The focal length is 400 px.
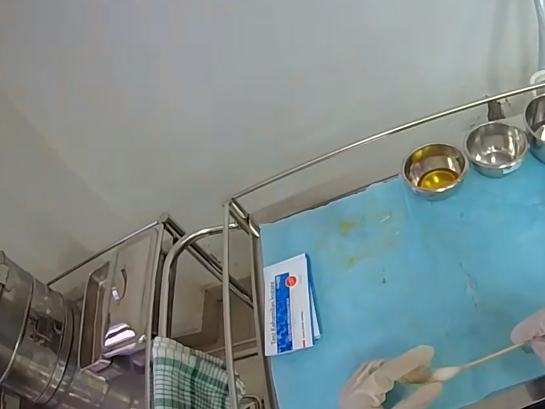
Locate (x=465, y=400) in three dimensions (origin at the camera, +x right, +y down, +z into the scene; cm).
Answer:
(18.0, 19.4, 32.0)

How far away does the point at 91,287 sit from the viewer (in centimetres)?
76.8

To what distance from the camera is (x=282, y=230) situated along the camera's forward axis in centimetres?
58.1

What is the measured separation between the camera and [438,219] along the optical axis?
0.466 m

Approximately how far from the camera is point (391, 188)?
53.2 centimetres

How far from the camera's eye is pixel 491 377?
1.025 ft

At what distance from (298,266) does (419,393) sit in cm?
24.9

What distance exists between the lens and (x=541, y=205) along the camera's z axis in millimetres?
401

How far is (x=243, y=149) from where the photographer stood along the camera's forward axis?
1.528 metres

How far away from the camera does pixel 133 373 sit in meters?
0.797

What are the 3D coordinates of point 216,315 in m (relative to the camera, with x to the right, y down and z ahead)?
(-0.243, 0.437, 1.566)

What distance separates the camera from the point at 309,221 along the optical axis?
570mm

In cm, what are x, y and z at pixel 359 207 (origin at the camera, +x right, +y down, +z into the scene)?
(12.0, 0.4, 54.0)
